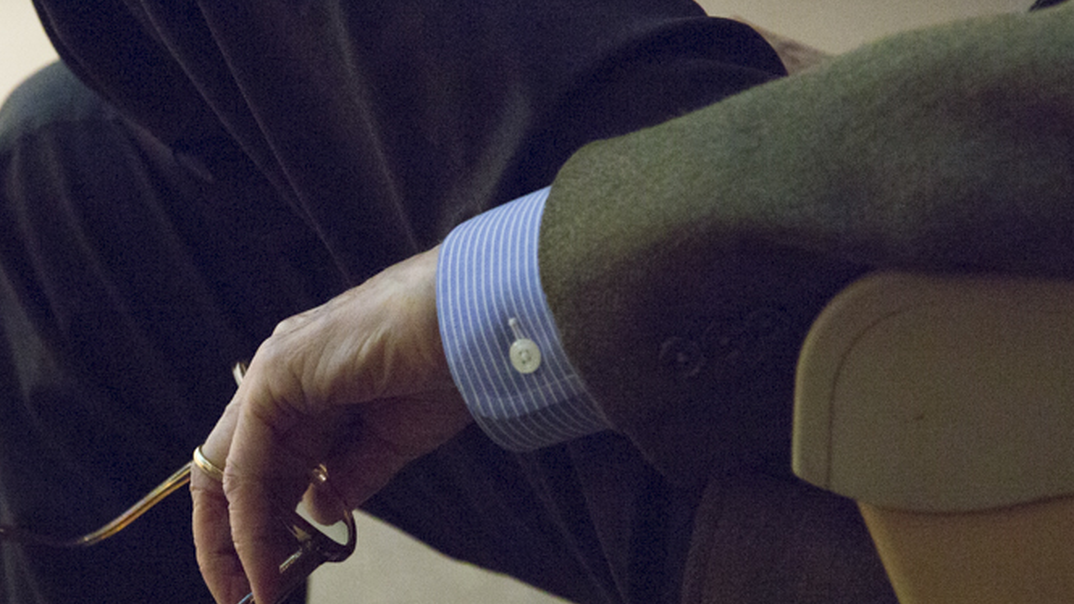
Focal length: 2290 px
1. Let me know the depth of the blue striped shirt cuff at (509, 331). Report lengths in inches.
Maybe 29.5 in.
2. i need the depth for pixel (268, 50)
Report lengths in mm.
861 mm, roughly.
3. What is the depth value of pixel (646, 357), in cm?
Looks like 71.5 cm.
